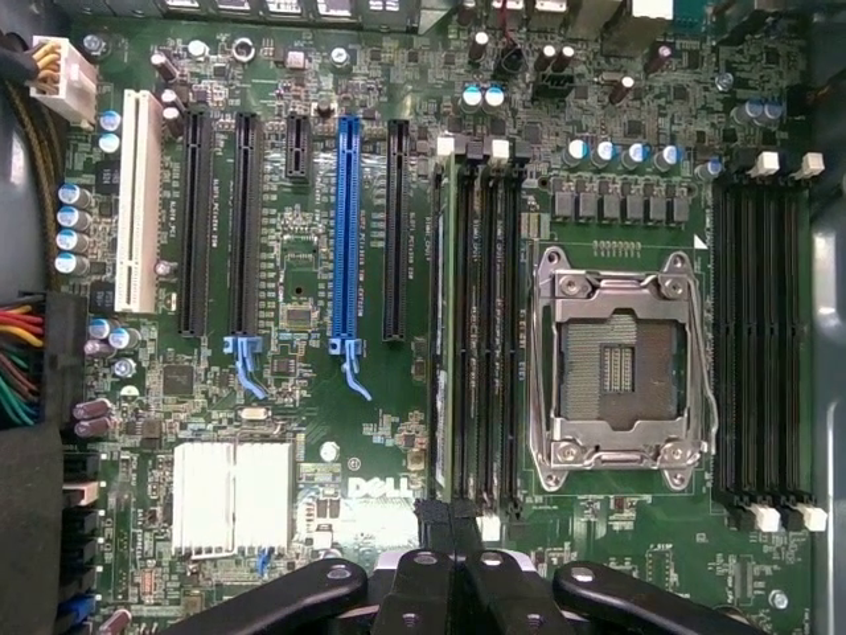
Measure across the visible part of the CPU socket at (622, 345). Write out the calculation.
True size: about 8.3 cm
Opposite edges: (622, 273), (622, 468)
Apparent size = 468 - 273 = 195 px
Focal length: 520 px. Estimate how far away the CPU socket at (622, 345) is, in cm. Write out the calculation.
Distance from the camera = focal length * true size / apparent size = 520 * 8.3 / 195 = 22.1 cm
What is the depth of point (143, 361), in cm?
21.1
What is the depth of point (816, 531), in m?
0.228
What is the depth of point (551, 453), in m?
0.217
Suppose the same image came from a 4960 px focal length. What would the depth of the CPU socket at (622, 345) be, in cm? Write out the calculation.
Distance from the camera = focal length * true size / apparent size = 4960 * 8.3 / 195 = 211.1 cm
